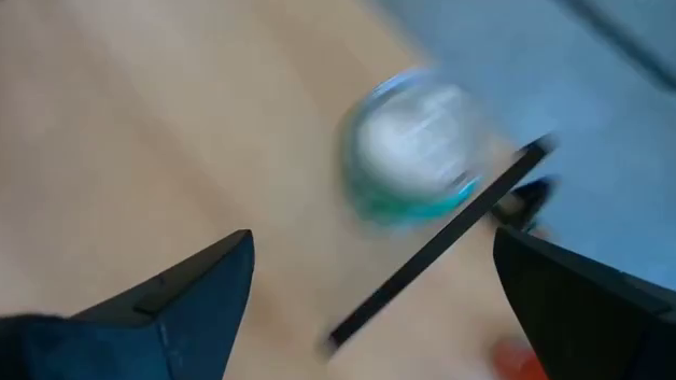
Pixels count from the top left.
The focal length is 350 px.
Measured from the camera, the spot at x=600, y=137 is 122.9cm away.
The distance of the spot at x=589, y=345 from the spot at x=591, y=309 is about 0.8cm.
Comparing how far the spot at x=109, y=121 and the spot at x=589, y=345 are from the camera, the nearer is the spot at x=589, y=345.
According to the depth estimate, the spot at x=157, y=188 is 40.9cm from the camera.
